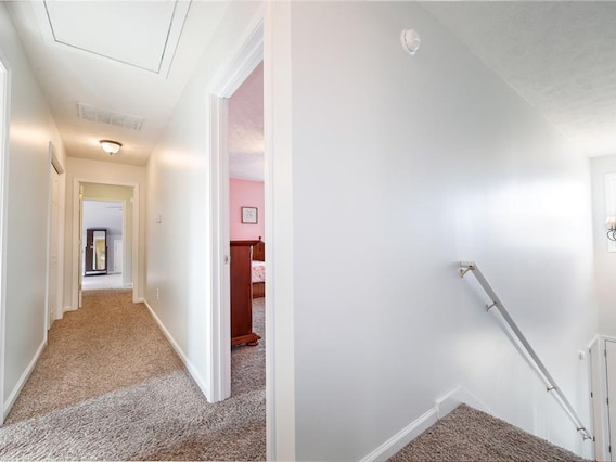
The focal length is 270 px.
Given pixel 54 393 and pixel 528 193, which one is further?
pixel 528 193

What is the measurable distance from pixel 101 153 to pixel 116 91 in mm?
2094

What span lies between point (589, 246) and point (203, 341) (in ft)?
17.9

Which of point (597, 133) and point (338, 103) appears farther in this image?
point (597, 133)

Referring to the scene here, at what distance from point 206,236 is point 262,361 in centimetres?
127

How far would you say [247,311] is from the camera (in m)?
2.76

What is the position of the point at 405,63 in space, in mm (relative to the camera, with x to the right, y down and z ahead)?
(523, -901, 1434)

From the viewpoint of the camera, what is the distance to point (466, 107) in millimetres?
1820

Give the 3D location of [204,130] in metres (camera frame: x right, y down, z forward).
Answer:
(-0.73, -0.71, 1.92)

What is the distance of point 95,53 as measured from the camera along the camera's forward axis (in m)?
1.96

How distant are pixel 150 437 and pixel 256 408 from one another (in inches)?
22.9

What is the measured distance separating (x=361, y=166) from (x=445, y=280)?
92 centimetres

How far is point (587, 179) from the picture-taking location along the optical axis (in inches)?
159

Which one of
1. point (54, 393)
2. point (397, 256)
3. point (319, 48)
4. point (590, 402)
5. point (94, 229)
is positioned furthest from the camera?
point (94, 229)

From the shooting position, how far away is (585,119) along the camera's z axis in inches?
114

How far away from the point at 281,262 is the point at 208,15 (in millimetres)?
1609

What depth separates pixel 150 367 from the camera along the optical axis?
228 cm

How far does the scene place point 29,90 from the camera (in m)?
2.10

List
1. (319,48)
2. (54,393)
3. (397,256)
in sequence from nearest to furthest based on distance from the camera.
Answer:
(319,48) < (397,256) < (54,393)

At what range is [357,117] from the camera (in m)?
1.21

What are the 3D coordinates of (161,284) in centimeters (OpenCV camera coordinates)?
(-176, 64, 325)

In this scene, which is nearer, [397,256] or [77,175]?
[397,256]

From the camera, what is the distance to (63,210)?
3854 millimetres
